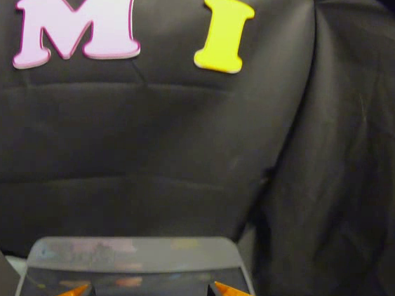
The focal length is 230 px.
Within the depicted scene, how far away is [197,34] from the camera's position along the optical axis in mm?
594

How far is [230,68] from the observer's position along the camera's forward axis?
0.670 metres

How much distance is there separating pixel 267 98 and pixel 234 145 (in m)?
0.225

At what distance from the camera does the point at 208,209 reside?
0.914 metres

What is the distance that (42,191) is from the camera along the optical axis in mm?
641

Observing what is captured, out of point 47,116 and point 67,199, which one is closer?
point 47,116

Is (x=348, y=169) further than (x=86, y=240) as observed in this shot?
Yes

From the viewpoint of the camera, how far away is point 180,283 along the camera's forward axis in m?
0.297

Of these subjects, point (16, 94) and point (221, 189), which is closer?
point (16, 94)

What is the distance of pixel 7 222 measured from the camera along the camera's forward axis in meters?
0.628

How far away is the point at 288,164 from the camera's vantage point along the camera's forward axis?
0.840 m

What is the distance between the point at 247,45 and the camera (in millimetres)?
649

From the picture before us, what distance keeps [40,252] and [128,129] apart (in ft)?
1.521

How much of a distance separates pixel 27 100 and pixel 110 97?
0.799ft

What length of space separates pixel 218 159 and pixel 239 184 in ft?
0.575

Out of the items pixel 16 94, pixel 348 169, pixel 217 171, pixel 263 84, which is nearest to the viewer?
pixel 16 94

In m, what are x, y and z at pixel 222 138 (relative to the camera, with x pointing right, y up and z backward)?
(0.086, 0.036, -0.778)

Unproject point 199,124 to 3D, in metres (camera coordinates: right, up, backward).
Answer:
(0.008, 0.084, -0.730)

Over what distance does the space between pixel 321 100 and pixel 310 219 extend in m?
0.467

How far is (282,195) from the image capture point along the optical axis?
851 mm

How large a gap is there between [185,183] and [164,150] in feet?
0.567

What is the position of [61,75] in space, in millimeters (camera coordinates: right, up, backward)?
(-346, 252, -527)

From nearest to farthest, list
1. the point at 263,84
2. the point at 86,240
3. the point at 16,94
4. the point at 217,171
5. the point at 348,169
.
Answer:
the point at 86,240
the point at 16,94
the point at 348,169
the point at 263,84
the point at 217,171
